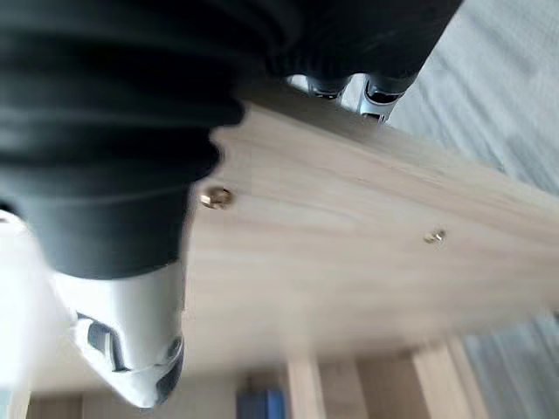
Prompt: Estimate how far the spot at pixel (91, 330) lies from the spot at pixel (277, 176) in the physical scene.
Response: About 8.6 cm.

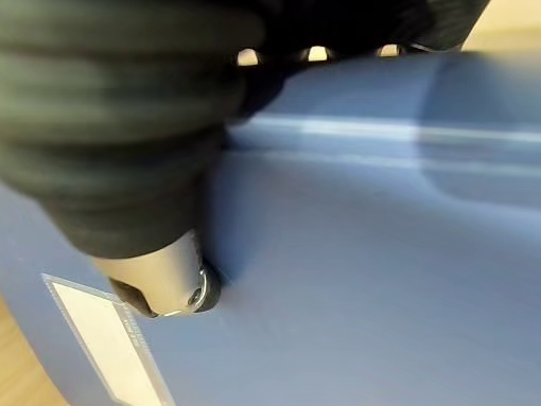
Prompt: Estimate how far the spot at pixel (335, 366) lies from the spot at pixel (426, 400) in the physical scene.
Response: About 2.3 cm.

